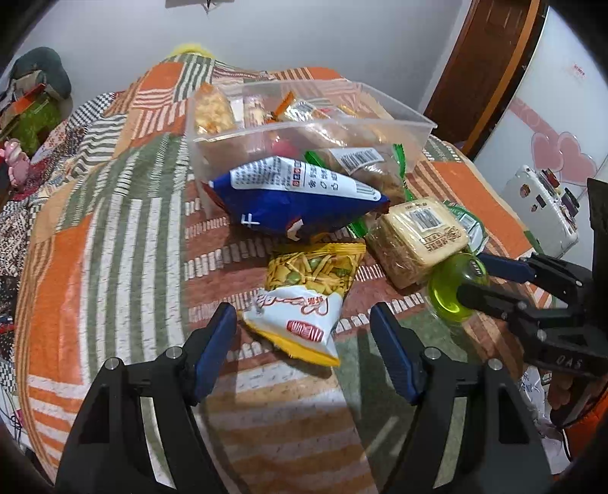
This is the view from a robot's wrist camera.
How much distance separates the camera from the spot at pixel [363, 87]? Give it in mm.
around 288 mm
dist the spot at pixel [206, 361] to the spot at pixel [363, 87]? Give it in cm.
around 38 cm
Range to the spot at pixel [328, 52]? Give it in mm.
around 1236 mm
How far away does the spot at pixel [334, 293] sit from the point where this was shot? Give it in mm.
around 126 mm
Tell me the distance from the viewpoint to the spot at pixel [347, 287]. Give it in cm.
around 13 cm
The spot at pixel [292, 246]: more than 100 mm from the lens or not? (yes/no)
yes
